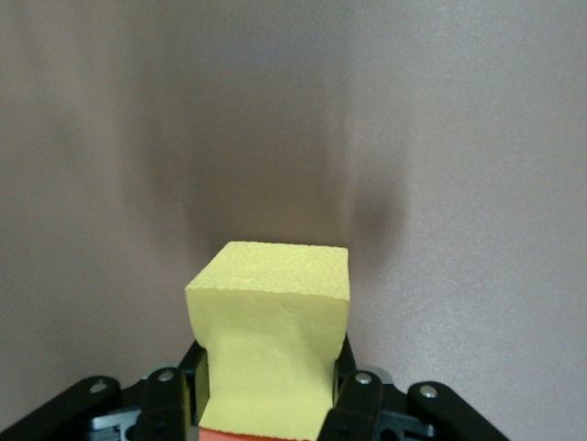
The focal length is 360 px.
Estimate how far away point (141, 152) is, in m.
0.19
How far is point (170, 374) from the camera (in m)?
0.12
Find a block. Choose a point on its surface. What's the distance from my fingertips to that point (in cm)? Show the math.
Where the fingertips would meet: pixel (274, 359), depth ≈ 16.4 cm
Block: pixel (268, 303), depth ≈ 12.1 cm
Ahead = object depth - fingertip depth = 12.1 - 16.4 = -4.3 cm
Right of the fingertips ≈ 0.1 cm
Down from the fingertips ≈ -3.5 cm
Straight-line distance = √(ahead² + right² + down²) = √((-4.3)² + 0.1² + (-3.5)²) = 5.5 cm
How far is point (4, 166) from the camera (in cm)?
20.3
